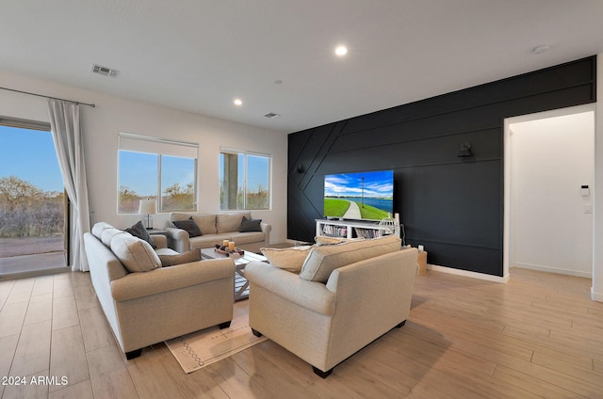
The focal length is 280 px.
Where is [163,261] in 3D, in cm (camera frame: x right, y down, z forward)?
(-112, 50, 224)

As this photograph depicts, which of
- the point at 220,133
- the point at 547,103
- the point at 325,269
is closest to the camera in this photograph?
the point at 325,269

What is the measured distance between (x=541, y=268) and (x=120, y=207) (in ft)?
23.6

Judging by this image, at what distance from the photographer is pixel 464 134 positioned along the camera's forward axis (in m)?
4.29

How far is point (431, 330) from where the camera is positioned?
2.50m

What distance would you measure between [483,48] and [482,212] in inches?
87.5

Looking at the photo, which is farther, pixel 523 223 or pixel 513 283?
pixel 523 223

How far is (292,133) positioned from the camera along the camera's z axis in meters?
7.18

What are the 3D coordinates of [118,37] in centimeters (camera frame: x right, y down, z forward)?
(-191, -169, 288)

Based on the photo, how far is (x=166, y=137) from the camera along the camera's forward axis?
205 inches

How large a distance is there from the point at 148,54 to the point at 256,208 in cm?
409

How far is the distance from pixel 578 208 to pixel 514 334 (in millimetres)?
3186

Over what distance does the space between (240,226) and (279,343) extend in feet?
12.4

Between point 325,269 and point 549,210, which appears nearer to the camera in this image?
point 325,269

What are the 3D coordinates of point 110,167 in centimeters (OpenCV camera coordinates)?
(-322, -55, 467)

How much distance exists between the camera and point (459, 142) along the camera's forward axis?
4348mm

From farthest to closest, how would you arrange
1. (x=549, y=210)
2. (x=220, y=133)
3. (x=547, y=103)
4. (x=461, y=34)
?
1. (x=220, y=133)
2. (x=549, y=210)
3. (x=547, y=103)
4. (x=461, y=34)

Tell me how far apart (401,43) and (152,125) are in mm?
4342

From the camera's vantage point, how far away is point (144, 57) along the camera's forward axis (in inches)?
130

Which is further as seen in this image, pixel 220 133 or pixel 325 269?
pixel 220 133

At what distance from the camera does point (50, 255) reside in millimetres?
4227

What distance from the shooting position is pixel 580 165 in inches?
168

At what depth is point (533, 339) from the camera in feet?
7.75
